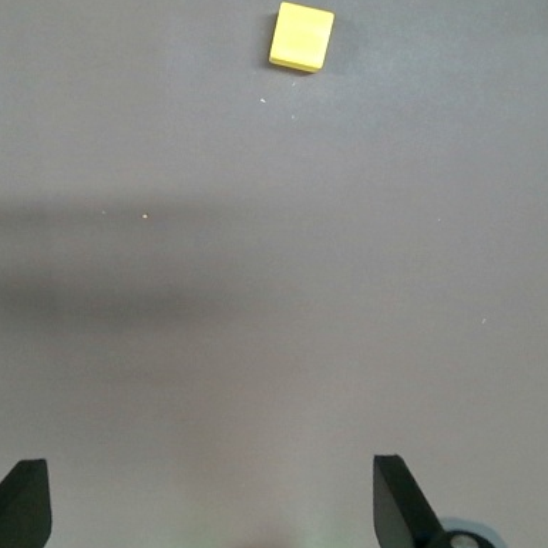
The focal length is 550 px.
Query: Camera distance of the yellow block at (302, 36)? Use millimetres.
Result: Maybe 508 mm.
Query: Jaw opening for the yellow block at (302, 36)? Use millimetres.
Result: 53 mm wide.
